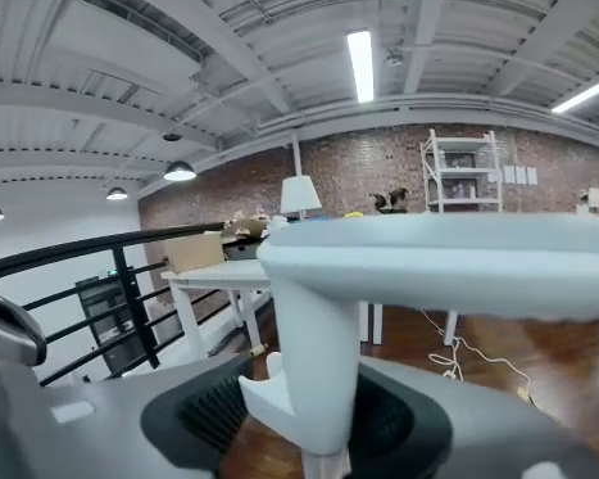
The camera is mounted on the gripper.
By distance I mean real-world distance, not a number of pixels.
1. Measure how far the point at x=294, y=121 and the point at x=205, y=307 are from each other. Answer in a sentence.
A straight line from the point at x=294, y=121 to the point at x=205, y=307 would be 4.90 meters long.
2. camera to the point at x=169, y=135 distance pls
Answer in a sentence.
The point at x=169, y=135 has a depth from the camera of 2.46 meters.
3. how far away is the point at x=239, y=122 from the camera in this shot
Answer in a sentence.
The depth of the point at x=239, y=122 is 3.03 meters.
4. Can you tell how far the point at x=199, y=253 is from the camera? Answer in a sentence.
From the viewpoint of this photo, the point at x=199, y=253 is 0.76 meters away.
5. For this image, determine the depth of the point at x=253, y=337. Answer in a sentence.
In this image, the depth of the point at x=253, y=337 is roughly 1.30 meters.
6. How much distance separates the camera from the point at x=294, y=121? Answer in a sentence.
The point at x=294, y=121 lies at roughly 3.10 meters from the camera.
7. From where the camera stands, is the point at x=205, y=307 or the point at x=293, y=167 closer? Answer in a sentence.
Weighing the point at x=205, y=307 against the point at x=293, y=167 for camera distance, the nearer is the point at x=293, y=167.
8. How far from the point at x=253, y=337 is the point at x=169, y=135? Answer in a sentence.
Measured in 3D, the distance from the point at x=169, y=135 to the point at x=253, y=337 is 3.05 meters.
